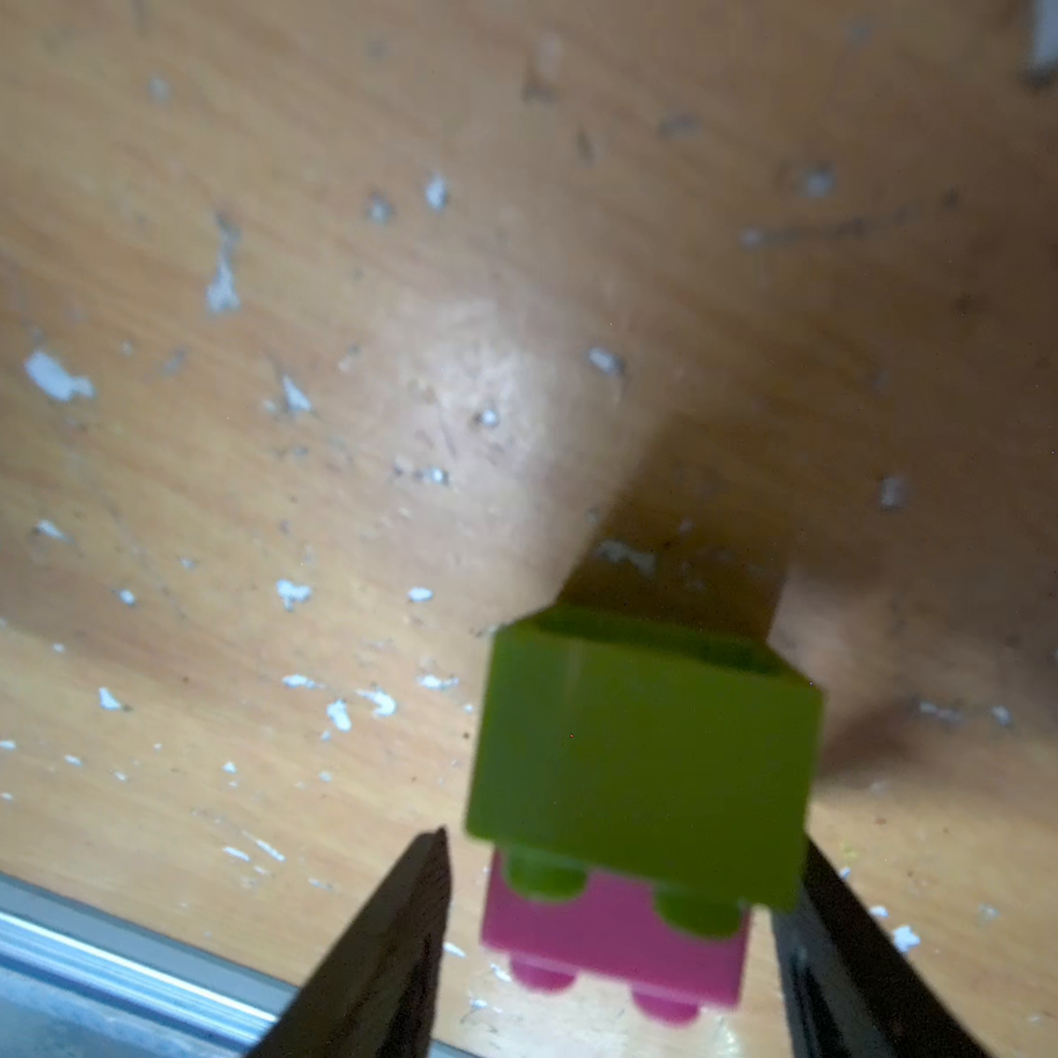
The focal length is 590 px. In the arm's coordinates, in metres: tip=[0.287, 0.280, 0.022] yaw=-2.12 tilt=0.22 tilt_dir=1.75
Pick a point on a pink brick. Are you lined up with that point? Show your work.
Pink brick: at (615, 945)
Where the gripper would land: (594, 862)
Error right in the image: about 0.005 m
Error up in the image: about 0.016 m, ignoring height (the point only appears below the landing spot because of the viewpoint)
Image right, in the arm's axes = (cos(yaw), sin(yaw)) = (cos(-2.12), sin(-2.12)) = (-0.522, -0.853)
Image up, in the arm's axes = (-sin(yaw), cos(yaw)) = (0.853, -0.522)
Move = error right * image right + error up * image up = 0.005 * (-0.522, -0.853) + 0.016 * (0.853, -0.522) = (0.011, -0.013) m
Goal = tip + move = (0.287, 0.280) + (0.011, -0.013) = (0.298, 0.267) m
Distance to move = sqrt(0.011^2 + (-0.013)^2) = 0.017 m
Lined up (within 0.02 m)? 0.017 < 0.02, so yes
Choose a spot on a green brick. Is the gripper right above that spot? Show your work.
Green brick: at (637, 760)
Where the gripper would land: (594, 862)
Error right in the image: about 0.006 m
Error up in the image: about 0.040 m
Image right, in the arm's axes = (cos(yaw), sin(yaw)) = (cos(-2.12), sin(-2.12)) = (-0.522, -0.853)
Image up, in the arm's axes = (-sin(yaw), cos(yaw)) = (0.853, -0.522)
Move = error right * image right + error up * image up = 0.006 * (-0.522, -0.853) + 0.040 * (0.853, -0.522) = (0.031, -0.026) m
Goal = tip + move = (0.287, 0.280) + (0.031, -0.026) = (0.318, 0.254) m
Distance to move = sqrt(0.031^2 + (-0.026)^2) = 0.040 m
Lined up (within 0.02 m)? 0.040 >= 0.02, so no
